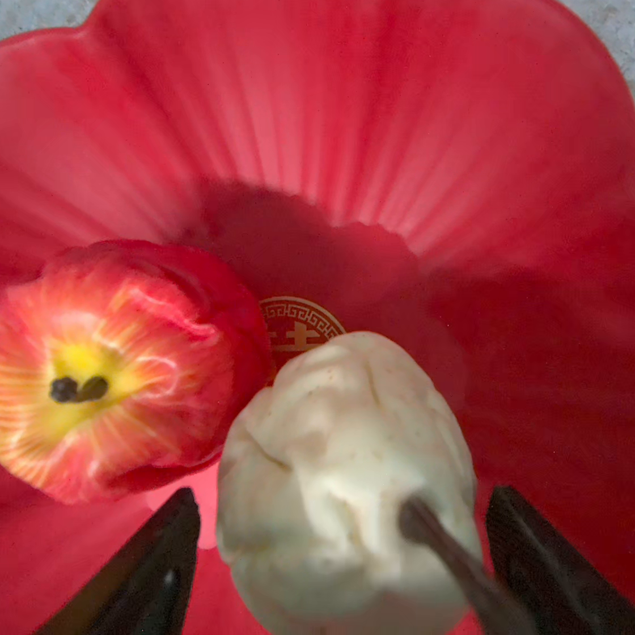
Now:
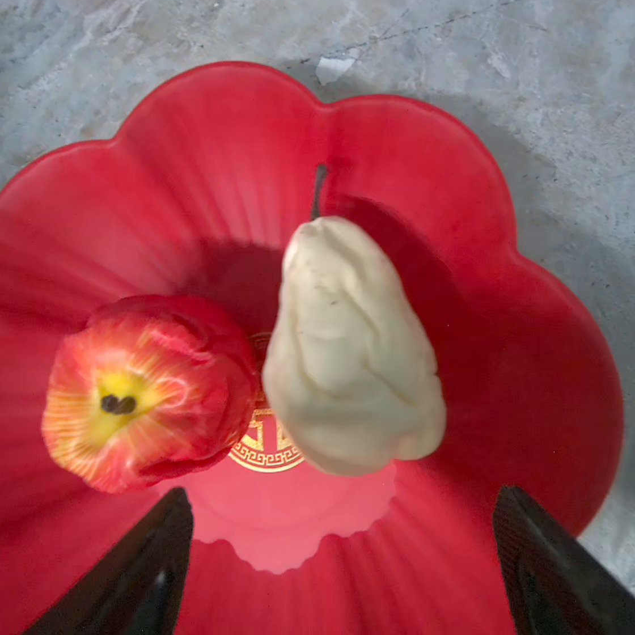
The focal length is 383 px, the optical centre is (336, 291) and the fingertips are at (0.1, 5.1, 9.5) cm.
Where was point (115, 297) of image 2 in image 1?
[85, 242]
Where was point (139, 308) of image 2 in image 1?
[116, 256]
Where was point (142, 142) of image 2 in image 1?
[121, 33]
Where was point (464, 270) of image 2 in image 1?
[556, 217]
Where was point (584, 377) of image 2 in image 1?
out of view
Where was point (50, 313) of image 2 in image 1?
[0, 260]
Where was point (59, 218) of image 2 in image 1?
[10, 134]
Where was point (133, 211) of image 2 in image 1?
[110, 130]
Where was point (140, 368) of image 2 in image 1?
[113, 340]
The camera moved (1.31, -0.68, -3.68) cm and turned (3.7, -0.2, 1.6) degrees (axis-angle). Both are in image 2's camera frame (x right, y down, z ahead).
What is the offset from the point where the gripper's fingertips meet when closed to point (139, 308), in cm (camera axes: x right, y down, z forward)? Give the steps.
In image 1: (116, 256)
Lens distortion: small, but non-square pixels can throw off triangulation
Estimated depth ≈ 13.1 cm
Right of the camera = (x - centre x) * depth / focal length = (139 - 336) * 13.1 / 383 = -6.7 cm
Down from the camera = (y - centre y) * depth / focal length = (308 - 291) * 13.1 / 383 = 0.6 cm
Offset = (right, down, depth) - fingertips = (-6.7, 0.6, 13.1) - (0.1, 5.1, 9.5) = (-6.8, -4.5, 3.6) cm
Would closing now pinch that exact spot? no
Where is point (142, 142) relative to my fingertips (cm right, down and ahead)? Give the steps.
In image 1: (121, 33)
Lens distortion: small
Corrected for the turn = (121, 33) rotated by (-3.7, 0.2, -1.6) degrees = (125, 74)
Shift in y = 74 - 142 = -68 px
Pixels from centre = 74 - 291 = -217 px
Depth = (focal length * move down - pixels from centre * move ahead) / shift = (383 * (-0.68) - (-217) * (-3.68)) / (-68) = (-260.44 - 798.56) / (-68) = -1059 / (-68) = 15.6 cm
Right of the camera ≈ -7.9 cm
Down from the camera ≈ -5.7 cm
Offset = (right, down, depth) - fingertips = (-7.9, -5.7, 15.6) - (0.1, 5.1, 9.5) = (-8.0, -10.8, 6.1) cm
Would closing now pinch that exact spot? no
